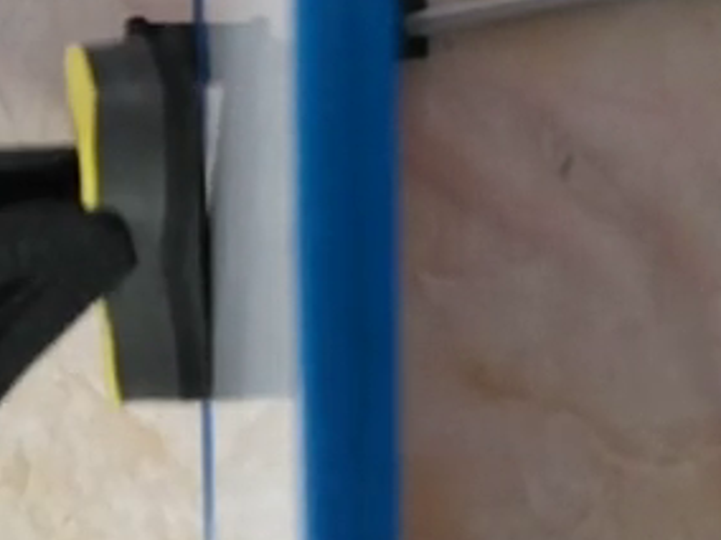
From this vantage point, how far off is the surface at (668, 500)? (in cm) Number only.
22.8
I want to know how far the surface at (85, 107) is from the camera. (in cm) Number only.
22.1
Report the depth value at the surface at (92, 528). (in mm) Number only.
370
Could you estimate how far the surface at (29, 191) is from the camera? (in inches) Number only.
9.2
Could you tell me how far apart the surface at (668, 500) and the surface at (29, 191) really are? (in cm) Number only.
13.0
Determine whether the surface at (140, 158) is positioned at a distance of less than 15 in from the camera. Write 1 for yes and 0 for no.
1
